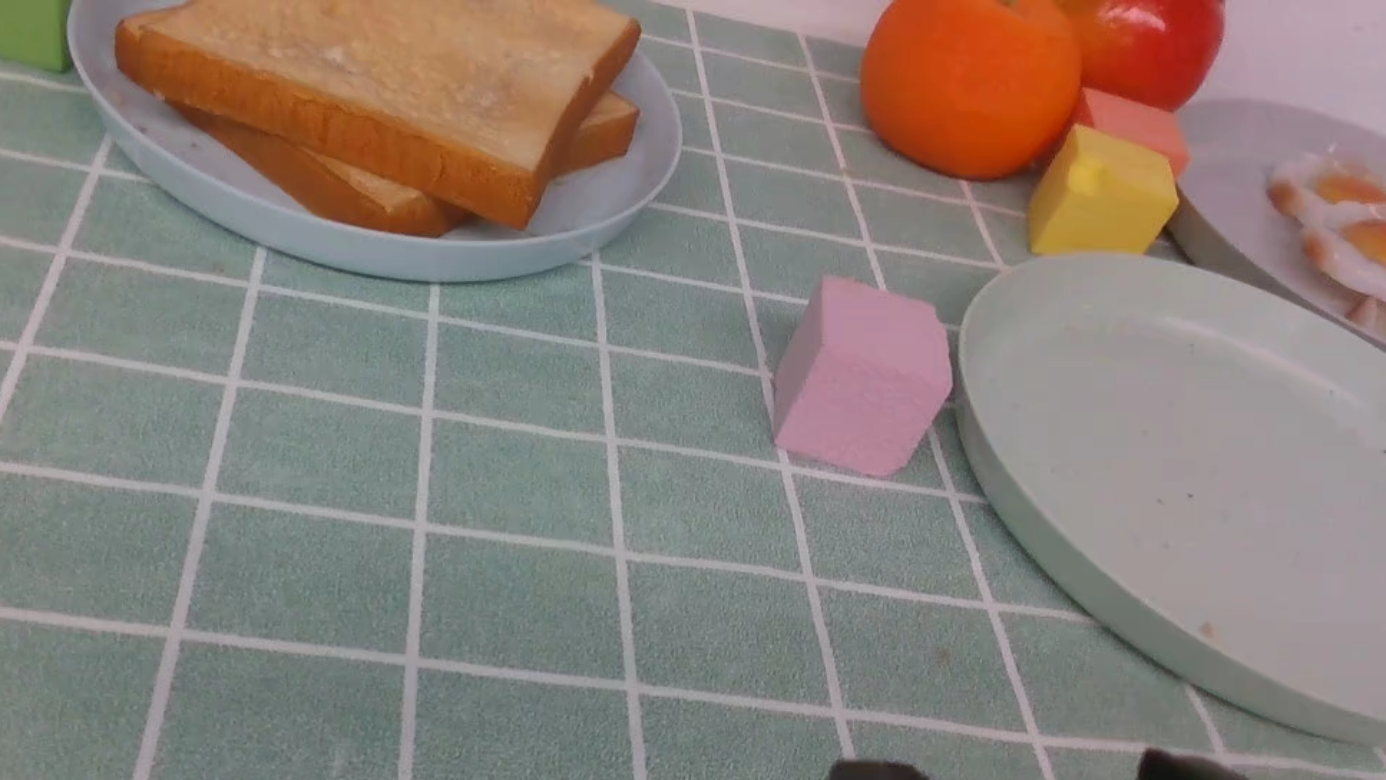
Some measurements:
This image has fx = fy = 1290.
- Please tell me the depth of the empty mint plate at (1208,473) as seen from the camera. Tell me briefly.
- Roughly 0.371 m from the viewpoint.
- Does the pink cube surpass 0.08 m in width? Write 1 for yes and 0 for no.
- 0
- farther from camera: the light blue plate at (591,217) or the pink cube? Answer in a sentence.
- The light blue plate is more distant.
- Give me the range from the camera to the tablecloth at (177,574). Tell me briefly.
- About 0.266 m from the camera.
